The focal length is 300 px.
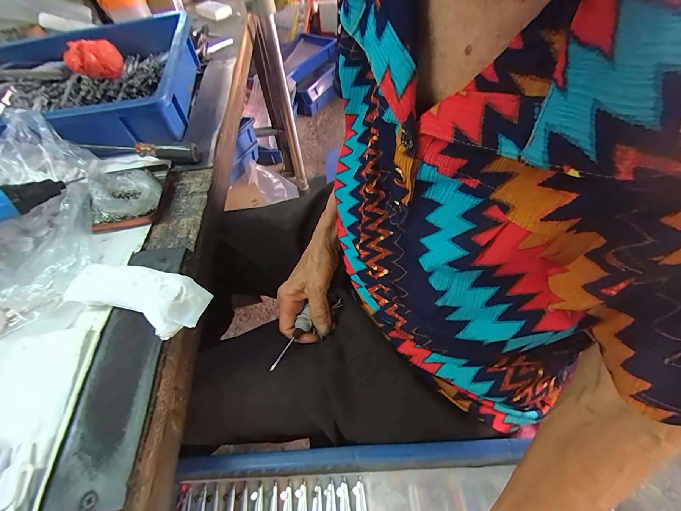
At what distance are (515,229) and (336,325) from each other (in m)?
0.230

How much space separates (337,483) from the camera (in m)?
0.333

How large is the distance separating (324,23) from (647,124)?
8.710 feet

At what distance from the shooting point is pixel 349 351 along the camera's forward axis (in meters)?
0.319

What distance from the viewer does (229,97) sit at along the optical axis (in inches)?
20.73

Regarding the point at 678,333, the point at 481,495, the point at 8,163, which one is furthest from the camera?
the point at 8,163

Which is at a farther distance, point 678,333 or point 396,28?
point 396,28

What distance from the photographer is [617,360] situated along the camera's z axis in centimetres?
17.8

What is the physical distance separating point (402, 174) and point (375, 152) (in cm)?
4.4

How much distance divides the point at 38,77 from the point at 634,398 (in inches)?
36.13

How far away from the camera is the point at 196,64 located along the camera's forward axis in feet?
1.808

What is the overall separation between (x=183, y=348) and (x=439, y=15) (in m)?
0.320

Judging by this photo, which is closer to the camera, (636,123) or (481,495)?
(636,123)

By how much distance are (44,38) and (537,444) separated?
1006 mm

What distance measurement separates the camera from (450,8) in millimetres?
153

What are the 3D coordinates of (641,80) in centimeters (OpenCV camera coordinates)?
(9.1, -5.3, 9.2)

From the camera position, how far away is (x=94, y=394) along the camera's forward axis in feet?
0.774

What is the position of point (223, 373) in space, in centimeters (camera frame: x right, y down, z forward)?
(-11.9, 11.9, 30.8)

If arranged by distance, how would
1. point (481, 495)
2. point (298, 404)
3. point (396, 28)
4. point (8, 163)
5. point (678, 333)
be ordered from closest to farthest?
point (678, 333)
point (396, 28)
point (298, 404)
point (481, 495)
point (8, 163)

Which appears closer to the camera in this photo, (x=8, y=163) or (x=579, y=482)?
(x=579, y=482)

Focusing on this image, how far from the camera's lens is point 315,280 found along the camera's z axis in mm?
333

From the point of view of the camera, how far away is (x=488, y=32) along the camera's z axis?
0.140m

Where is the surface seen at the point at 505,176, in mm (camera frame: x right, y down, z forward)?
(92, -44, 169)
